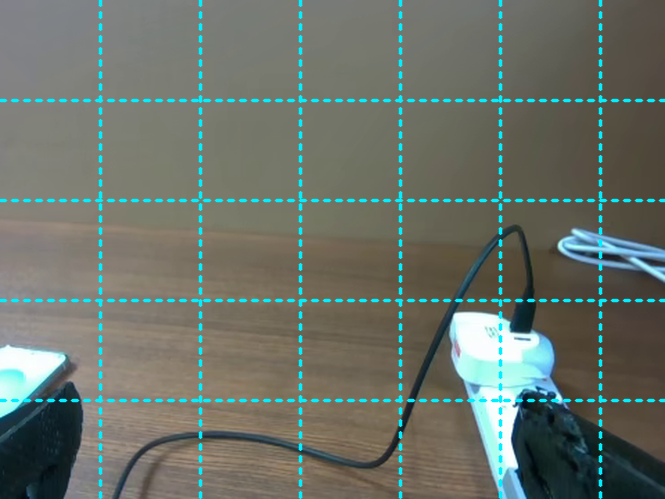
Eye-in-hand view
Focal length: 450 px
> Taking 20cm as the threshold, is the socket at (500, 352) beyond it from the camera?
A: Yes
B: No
A
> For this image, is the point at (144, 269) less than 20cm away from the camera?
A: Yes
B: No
B
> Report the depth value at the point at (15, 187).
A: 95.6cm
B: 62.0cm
B
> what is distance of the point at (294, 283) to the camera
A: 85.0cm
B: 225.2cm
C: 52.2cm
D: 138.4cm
C
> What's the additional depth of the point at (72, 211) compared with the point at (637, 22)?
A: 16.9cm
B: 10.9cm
B
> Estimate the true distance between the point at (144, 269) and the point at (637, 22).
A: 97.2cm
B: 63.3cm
B
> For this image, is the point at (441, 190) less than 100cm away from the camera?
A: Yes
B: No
A
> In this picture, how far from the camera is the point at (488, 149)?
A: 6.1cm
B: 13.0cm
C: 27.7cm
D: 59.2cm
D
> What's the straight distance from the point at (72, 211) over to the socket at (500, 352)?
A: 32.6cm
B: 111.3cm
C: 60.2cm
C
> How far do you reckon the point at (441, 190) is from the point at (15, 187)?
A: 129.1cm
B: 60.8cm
B
